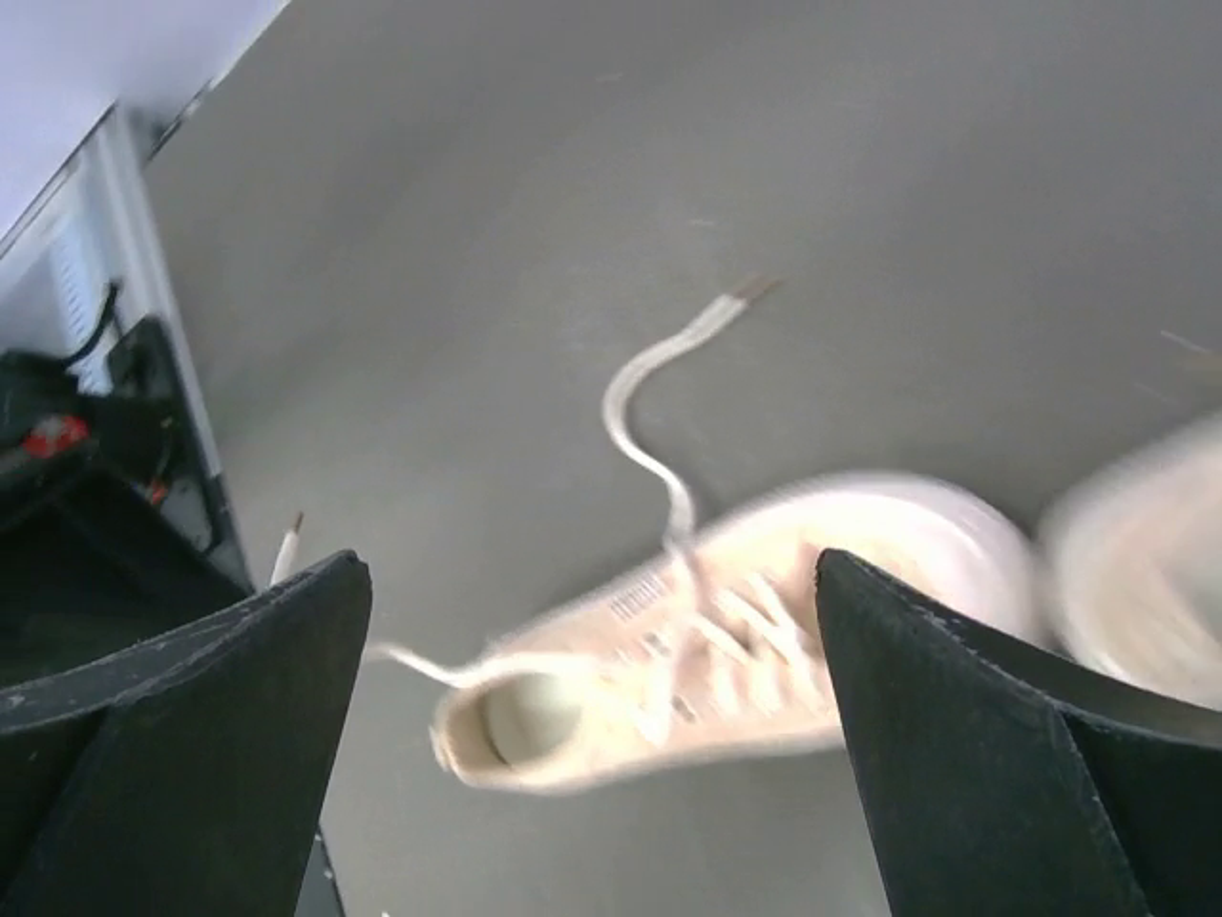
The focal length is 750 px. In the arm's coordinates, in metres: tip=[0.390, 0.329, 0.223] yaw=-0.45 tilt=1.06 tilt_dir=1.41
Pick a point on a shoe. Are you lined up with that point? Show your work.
Shoe: at (690, 663)
Spot straight below the gripper: (775, 563)
Error right in the picture ≈ -0.031 m
Error up in the picture ≈ -0.038 m
Picture right, in the arm's axes = (cos(yaw), sin(yaw)) = (cos(-0.45), sin(-0.45)) = (0.900, -0.435)
Picture up, in the arm's axes = (-sin(yaw), cos(yaw)) = (0.435, 0.900)
Move = error right * picture right + error up * picture up = -0.031 * (0.900, -0.435) + (-0.038) * (0.435, 0.900) = (-0.044, -0.021) m
New position = tip + move = (0.390, 0.329) + (-0.044, -0.021) = (0.346, 0.308) m
Distance to move = sqrt((-0.044)^2 + (-0.021)^2) = 0.049 m
Lined up (within 0.02 m)? 0.049 >= 0.02, so no
